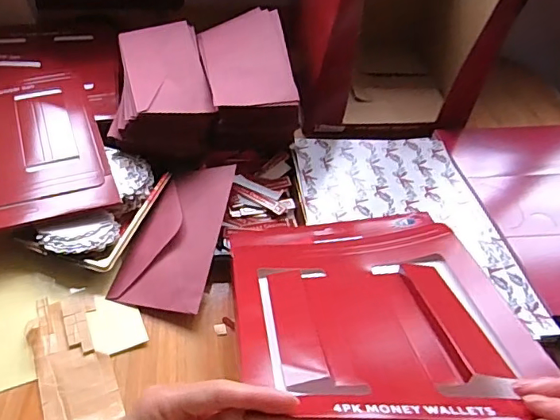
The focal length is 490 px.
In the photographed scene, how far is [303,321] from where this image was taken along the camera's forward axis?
1.240 feet

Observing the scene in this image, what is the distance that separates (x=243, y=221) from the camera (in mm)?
532

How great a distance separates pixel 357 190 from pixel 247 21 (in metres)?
0.272

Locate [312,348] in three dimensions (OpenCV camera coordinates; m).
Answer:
(0.019, 0.094, 0.350)

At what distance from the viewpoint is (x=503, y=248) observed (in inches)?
20.40

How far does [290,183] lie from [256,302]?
20.2cm

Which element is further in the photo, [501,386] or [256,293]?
[256,293]

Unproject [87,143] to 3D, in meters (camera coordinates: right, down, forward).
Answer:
(-0.220, -0.077, 0.532)

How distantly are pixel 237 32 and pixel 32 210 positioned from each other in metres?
0.339

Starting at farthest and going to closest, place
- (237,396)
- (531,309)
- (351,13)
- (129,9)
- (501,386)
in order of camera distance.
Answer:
(129,9) → (351,13) → (531,309) → (501,386) → (237,396)

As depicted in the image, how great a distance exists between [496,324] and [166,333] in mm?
256

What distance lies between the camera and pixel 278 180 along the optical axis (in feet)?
1.866

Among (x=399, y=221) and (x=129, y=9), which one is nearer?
(x=399, y=221)

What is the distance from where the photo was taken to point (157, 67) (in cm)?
57.7

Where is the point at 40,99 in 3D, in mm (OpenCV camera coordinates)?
(-299, -138, 571)

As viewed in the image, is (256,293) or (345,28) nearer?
(256,293)

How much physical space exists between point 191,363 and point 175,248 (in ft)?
0.379

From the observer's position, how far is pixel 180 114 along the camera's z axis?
538 millimetres

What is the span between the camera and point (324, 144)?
608 mm

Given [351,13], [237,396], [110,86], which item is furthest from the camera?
[110,86]

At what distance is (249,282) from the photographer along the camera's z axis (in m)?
0.420

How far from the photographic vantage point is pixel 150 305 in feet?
1.450

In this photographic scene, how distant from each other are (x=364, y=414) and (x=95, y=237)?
29.2 centimetres
